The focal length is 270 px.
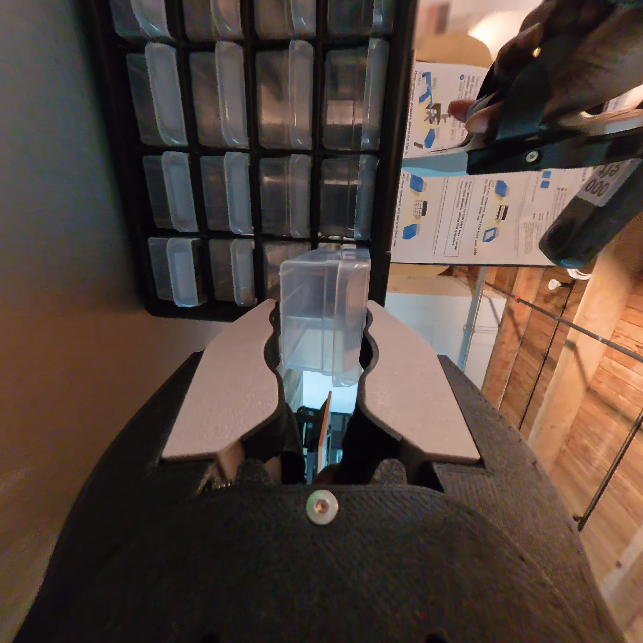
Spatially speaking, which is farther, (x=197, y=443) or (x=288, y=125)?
(x=288, y=125)

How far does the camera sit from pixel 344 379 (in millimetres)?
126

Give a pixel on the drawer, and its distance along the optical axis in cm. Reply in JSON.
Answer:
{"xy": [322, 323], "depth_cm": 12.0}

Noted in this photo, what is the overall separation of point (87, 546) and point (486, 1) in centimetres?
569.3

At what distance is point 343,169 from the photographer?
192mm

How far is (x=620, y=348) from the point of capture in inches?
83.64

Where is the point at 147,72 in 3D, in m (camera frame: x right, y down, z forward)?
(-0.120, -0.172, 0.187)

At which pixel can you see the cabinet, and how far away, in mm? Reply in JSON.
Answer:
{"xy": [131, 166], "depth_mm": 201}

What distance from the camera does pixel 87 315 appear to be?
19.7cm

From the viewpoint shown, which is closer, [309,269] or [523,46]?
[309,269]

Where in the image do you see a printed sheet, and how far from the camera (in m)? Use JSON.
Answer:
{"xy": [470, 208], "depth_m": 0.462}

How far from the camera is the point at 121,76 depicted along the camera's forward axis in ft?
0.607

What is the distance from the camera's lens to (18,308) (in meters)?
0.155

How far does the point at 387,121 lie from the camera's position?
0.566 ft

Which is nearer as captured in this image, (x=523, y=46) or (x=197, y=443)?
(x=197, y=443)

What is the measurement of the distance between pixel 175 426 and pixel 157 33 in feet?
0.795

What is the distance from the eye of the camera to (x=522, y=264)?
0.490 m

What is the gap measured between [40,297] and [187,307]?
0.088 metres

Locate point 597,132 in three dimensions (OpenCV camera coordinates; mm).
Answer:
(164, -113, 161)

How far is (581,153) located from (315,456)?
249.8cm
